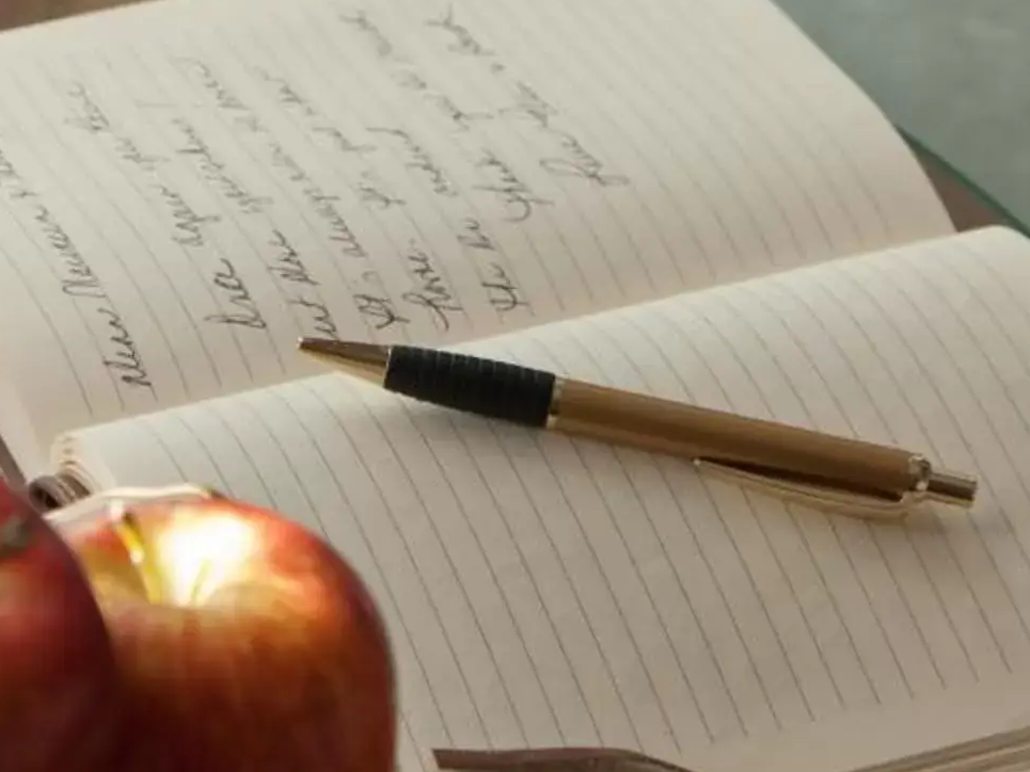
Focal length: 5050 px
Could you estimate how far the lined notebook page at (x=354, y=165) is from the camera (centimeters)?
110.4cm from the camera.
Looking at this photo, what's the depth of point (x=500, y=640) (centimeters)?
It's about 96.0cm away.
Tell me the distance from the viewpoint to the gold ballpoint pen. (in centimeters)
99.6cm, roughly.
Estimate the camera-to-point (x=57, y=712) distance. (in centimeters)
Its depth is about 74.8cm.
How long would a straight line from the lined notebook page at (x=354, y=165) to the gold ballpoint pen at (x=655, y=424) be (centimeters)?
About 13.0cm.
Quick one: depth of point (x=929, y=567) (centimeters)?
Depth: 98.7cm.
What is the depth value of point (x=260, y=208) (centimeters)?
I'd say 108.6cm.
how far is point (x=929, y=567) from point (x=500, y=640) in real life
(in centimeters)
About 9.0cm apart.
